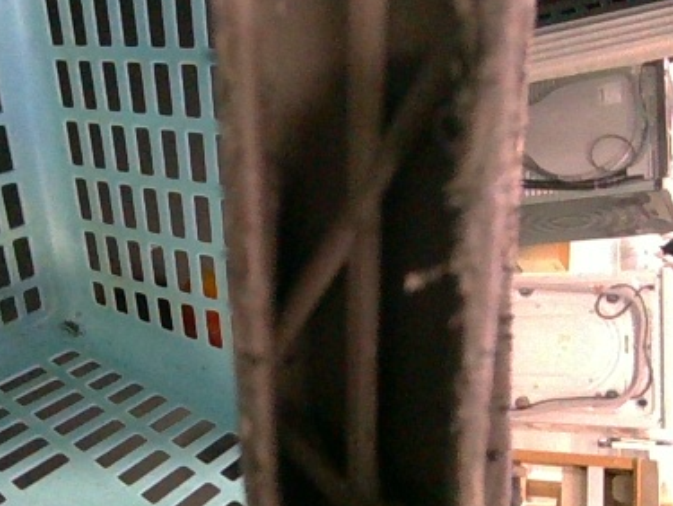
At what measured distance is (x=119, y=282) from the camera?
1.138 feet

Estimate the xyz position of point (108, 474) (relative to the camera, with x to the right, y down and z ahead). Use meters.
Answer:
(-0.095, 0.092, 0.288)

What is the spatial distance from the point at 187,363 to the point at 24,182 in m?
0.11

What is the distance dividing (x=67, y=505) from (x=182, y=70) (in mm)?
178

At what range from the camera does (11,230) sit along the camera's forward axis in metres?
0.33

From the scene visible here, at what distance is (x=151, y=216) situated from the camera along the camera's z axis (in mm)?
324

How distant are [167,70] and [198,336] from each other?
4.68 inches

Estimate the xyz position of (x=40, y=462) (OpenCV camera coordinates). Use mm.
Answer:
(-126, 89, 292)

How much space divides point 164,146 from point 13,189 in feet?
0.26

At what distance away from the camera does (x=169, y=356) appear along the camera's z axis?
343 mm

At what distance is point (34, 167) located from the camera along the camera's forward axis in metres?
0.33

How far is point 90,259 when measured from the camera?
0.35 meters

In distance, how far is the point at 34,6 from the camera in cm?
31.1

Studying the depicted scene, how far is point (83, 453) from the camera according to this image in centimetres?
29.9

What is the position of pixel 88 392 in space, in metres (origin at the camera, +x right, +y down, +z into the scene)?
(-0.120, 0.067, 0.337)

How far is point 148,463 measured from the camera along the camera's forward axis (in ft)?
0.97

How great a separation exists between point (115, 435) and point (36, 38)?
0.587 ft

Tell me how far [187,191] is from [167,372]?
0.307 ft
